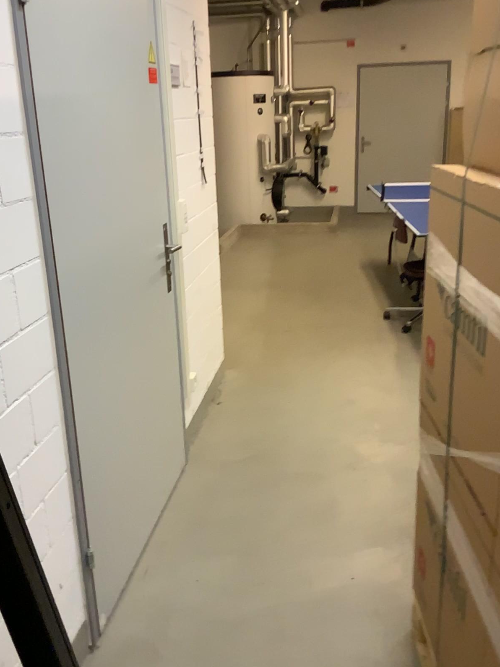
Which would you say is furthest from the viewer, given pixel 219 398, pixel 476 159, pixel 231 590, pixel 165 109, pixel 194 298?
pixel 219 398

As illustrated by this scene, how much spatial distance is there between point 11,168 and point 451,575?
1351 millimetres

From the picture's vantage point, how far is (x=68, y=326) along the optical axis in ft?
5.74

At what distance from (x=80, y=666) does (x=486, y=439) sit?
4.49 ft

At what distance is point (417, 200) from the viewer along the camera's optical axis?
4.71 m

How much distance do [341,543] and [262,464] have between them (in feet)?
2.08

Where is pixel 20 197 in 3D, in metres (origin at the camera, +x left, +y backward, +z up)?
(0.52, -1.52, 0.31)

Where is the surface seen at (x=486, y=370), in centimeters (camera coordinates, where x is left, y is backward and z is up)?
(-45, -128, -7)

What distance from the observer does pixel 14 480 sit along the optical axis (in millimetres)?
1559

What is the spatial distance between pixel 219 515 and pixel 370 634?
0.80m

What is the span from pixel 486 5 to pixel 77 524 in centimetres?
160

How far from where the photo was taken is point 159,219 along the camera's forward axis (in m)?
2.45

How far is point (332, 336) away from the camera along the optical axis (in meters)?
4.50

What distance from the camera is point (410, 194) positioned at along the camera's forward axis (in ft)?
15.5

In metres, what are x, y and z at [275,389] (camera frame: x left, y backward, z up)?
(-0.14, -3.72, -0.31)

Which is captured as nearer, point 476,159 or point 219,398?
point 476,159

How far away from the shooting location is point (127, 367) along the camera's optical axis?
2.19 m

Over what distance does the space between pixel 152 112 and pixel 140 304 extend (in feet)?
2.31

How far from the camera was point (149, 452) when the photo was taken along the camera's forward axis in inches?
96.0

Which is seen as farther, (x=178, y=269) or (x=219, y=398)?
(x=219, y=398)

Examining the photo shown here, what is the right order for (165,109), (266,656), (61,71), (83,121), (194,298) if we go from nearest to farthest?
(61,71), (83,121), (266,656), (165,109), (194,298)

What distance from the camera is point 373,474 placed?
2854mm

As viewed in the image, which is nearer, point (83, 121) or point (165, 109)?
point (83, 121)
